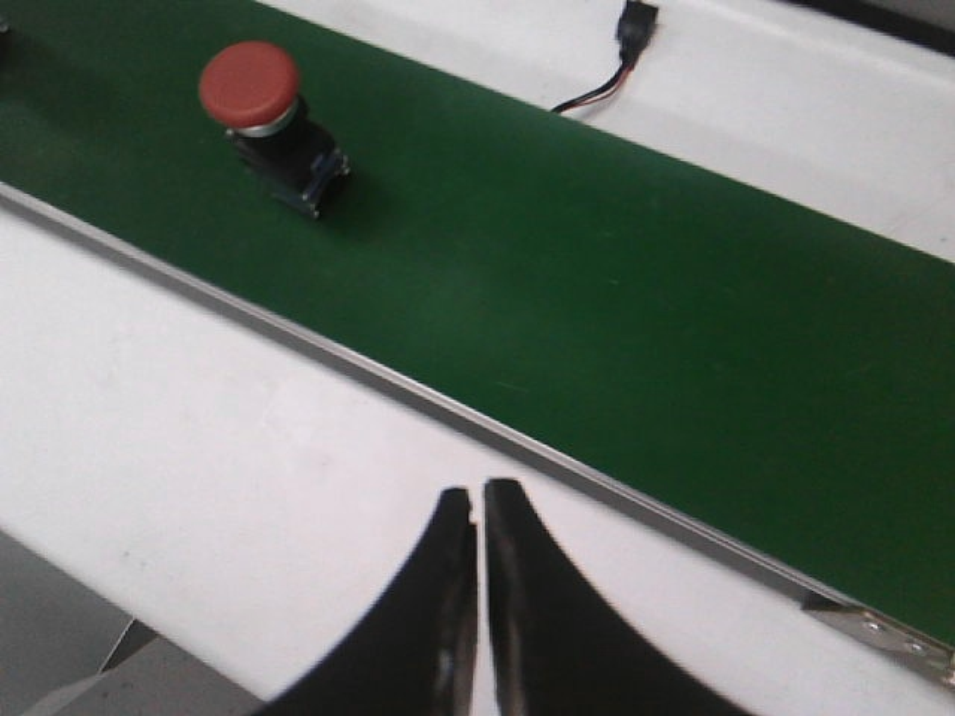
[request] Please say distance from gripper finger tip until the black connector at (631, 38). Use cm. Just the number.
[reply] 38.2
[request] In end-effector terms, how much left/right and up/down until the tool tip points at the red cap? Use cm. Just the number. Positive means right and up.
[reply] (-8.5, 6.5)
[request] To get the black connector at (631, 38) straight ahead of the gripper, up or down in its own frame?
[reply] up
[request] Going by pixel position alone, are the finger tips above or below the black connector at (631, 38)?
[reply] below
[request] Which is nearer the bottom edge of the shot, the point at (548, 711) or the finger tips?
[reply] the point at (548, 711)
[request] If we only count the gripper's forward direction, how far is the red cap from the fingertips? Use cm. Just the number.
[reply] 18.3
